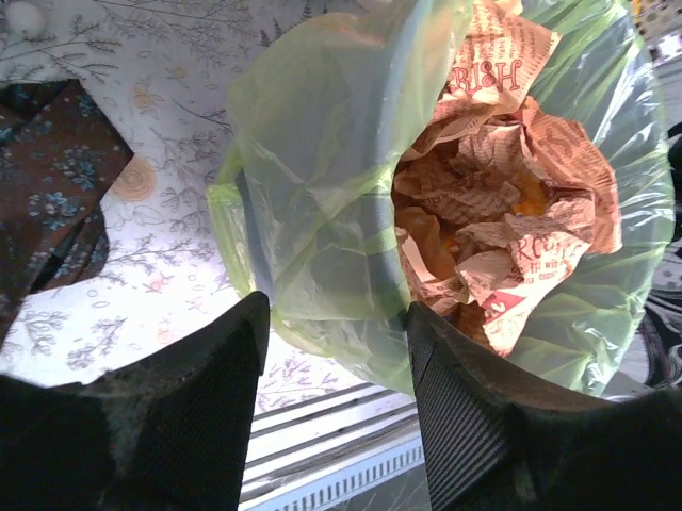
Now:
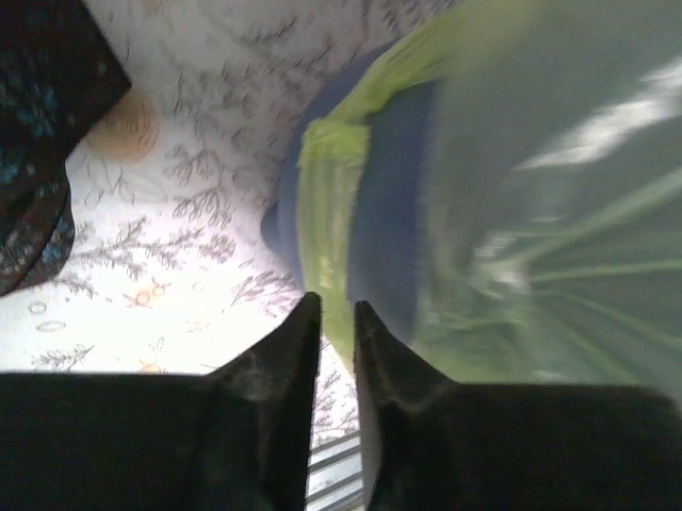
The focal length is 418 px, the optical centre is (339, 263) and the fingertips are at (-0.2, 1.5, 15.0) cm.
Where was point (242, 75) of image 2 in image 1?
[206, 138]
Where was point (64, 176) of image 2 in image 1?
[100, 211]
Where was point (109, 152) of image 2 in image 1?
[126, 195]
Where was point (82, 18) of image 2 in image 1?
[104, 123]
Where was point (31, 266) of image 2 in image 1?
[86, 264]
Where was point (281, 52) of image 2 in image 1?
[228, 120]
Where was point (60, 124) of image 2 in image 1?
[96, 181]
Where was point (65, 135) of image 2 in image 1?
[99, 188]
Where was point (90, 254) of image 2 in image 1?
[120, 259]
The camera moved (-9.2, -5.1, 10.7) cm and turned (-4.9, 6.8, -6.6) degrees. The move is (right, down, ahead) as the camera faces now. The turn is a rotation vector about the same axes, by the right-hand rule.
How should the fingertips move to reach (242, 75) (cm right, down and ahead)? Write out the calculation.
Match in image 1: (206, 138)
Lens distortion: small
With the camera's turn undone = (206, 138) rotated by (4.9, -6.8, 6.6) degrees = (163, 72)
Shift in x = 163 - 242 = -79 px
Pixels from centre = 163 - 339 = -176 px
Depth = (focal length * move right - pixels from centre * move ahead) / shift = (418 * (-9.2) - (-176) * 10.7) / (-79) = (-3845.6 - (-1883.2)) / (-79) = -1962.4 / (-79) = 24.8 cm
Right of the camera: about -5.9 cm
Down from the camera: about -11.3 cm
From the fingertips = (right, down, depth) - fingertips = (-5.9, -11.3, 24.8) - (-0.2, 1.5, 15.0) = (-5.7, -12.8, 9.8) cm
Would closing now pinch that exact spot? no
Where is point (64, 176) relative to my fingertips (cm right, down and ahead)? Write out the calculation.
Match in image 1: (100, 211)
Lens distortion: small
With the camera's turn undone = (100, 211) rotated by (4.9, -6.8, 6.6) degrees = (35, 135)
Shift in y = 135 - 176 = -41 px
Pixels from centre = 135 - 263 = -128 px
Depth = (focal length * move down - pixels from centre * move ahead) / shift = (418 * (-5.1) - (-128) * 10.7) / (-41) = (-2131.8 - (-1369.6)) / (-41) = -762.2 / (-41) = 18.6 cm
Right of the camera: about -12.5 cm
Down from the camera: about -3.9 cm
From the fingertips = (right, down, depth) - fingertips = (-12.5, -3.9, 18.6) - (-0.2, 1.5, 15.0) = (-12.3, -5.4, 3.6) cm
Would closing now pinch that exact spot? no
